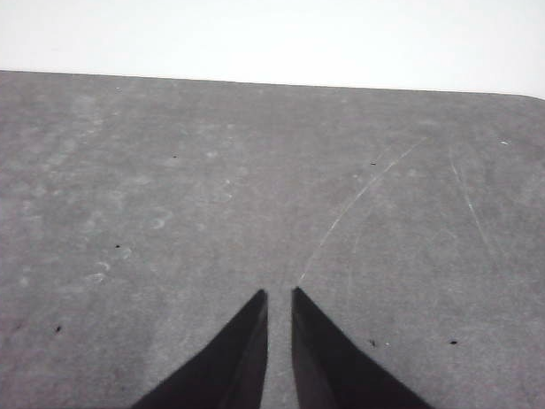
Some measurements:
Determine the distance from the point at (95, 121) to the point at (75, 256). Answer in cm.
26.8 centimeters.
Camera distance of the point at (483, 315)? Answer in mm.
275 millimeters.
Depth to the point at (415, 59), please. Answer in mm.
649 millimeters.
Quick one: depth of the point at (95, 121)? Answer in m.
0.517 meters.
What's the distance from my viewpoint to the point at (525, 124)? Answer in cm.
58.9 centimeters.
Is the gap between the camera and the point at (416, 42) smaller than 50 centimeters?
No.
